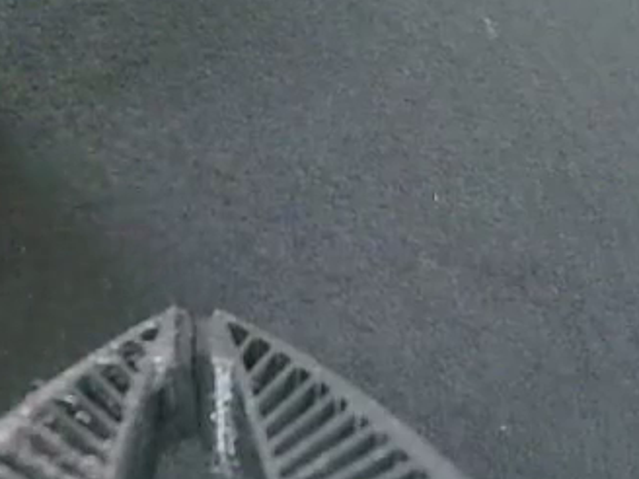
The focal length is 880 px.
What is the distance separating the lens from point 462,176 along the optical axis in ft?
0.848

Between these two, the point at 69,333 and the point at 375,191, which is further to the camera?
the point at 375,191

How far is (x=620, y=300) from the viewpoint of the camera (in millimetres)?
254

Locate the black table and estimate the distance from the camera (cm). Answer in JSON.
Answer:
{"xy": [470, 76], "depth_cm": 28.1}

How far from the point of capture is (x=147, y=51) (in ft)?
0.799

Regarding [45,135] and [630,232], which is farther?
[630,232]

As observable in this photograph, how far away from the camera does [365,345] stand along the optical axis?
0.220m

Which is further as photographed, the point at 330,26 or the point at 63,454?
the point at 330,26

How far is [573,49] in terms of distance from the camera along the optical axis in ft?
1.004

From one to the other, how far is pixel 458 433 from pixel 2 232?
117mm

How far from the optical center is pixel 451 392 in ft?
0.726

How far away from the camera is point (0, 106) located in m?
0.220

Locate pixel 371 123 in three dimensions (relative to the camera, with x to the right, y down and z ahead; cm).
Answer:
(1.5, -3.4, 25.7)

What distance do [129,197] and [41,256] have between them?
0.027 meters

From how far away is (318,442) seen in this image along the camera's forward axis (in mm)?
102

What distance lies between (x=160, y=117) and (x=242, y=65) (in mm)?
33

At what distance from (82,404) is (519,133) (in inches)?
7.81

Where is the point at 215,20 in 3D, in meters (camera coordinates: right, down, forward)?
(-0.031, -0.065, 0.258)
